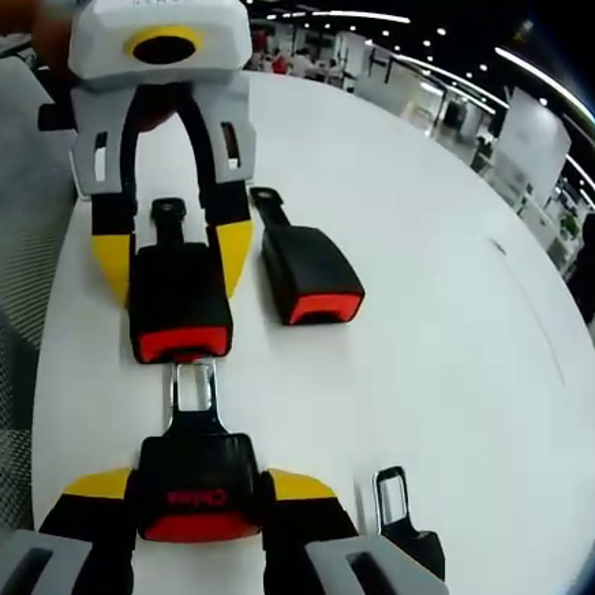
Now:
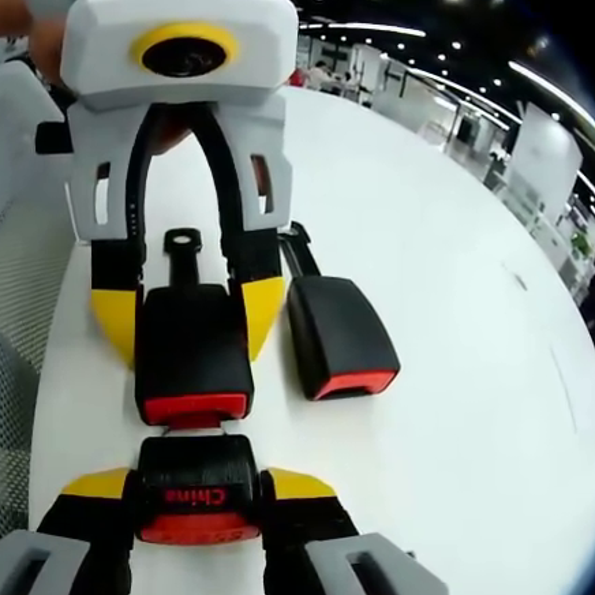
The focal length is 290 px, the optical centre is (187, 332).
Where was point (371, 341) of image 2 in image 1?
[337, 271]
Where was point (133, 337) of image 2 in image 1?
[127, 278]
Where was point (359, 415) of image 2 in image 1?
[331, 341]
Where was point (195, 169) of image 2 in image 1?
[178, 149]
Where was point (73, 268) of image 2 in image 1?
[71, 230]
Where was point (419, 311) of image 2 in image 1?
[390, 260]
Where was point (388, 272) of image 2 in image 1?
[358, 227]
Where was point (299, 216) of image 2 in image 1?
[273, 184]
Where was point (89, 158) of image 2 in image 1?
[89, 129]
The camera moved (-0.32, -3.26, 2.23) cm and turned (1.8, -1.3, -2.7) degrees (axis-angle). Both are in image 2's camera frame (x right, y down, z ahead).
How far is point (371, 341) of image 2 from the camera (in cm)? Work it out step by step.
Match in image 1: (337, 271)
Lens distortion: too large to triangulate
Estimated depth ≈ 13.5 cm
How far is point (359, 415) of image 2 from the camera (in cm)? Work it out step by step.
Match in image 1: (331, 341)
Lens distortion: too large to triangulate
Estimated depth ≈ 14.2 cm
